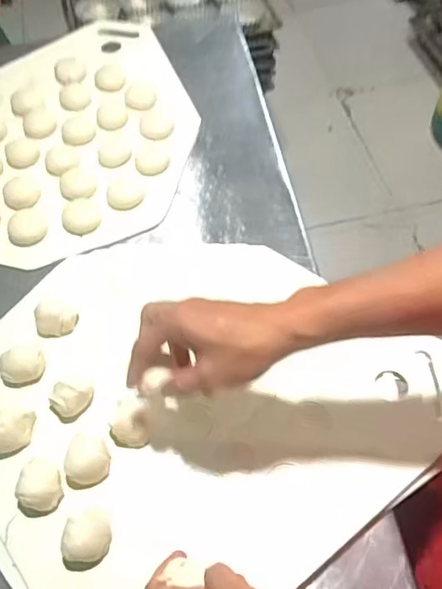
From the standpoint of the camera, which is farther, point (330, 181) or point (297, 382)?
point (330, 181)

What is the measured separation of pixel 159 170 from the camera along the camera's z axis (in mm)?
733

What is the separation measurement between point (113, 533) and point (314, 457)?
0.686 ft

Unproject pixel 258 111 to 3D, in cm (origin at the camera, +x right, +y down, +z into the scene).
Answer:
(5.7, -28.3, 81.1)

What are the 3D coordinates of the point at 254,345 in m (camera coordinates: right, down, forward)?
(0.025, 0.040, 0.400)

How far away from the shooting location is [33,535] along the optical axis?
481mm

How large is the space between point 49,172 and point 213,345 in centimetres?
46.6

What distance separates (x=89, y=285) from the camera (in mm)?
633

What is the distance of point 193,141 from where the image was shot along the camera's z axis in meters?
0.761

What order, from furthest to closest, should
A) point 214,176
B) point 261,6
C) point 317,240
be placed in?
point 317,240 → point 261,6 → point 214,176

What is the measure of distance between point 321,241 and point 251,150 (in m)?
0.973

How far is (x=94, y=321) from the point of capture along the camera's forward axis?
601 millimetres

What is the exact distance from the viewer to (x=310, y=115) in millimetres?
1945

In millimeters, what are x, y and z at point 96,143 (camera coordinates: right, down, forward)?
(-182, -221, 757)

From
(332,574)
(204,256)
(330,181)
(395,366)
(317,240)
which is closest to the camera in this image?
(332,574)

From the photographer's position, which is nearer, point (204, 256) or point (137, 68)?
point (204, 256)

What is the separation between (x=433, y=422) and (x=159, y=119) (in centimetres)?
55.9

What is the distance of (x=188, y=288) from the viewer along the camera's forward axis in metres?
0.652

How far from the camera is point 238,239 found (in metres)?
0.691

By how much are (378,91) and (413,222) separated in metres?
0.574

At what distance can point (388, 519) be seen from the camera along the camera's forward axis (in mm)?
498

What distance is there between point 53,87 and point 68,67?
44 mm

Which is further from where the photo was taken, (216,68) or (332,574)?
(216,68)
